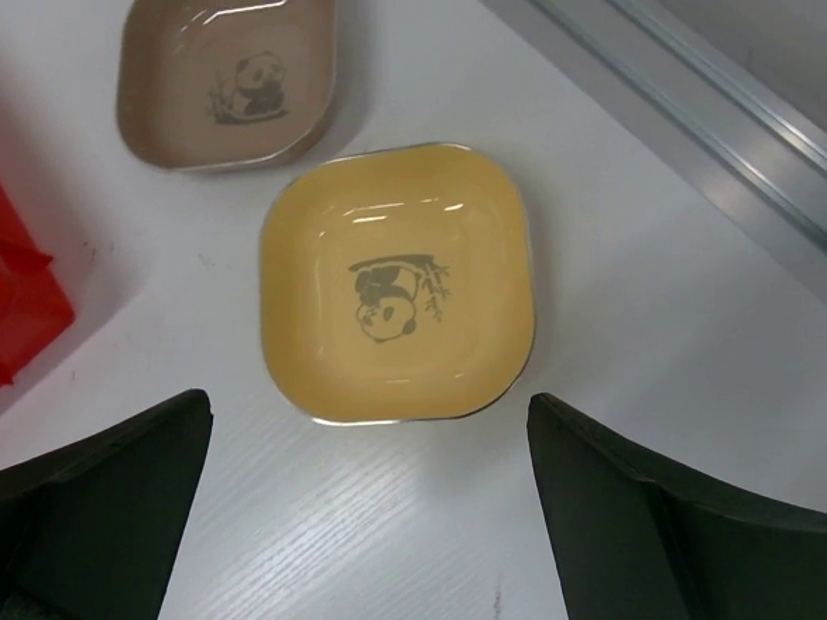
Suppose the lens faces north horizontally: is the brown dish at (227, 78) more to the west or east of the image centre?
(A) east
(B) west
B
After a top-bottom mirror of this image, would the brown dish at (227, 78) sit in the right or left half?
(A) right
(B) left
B
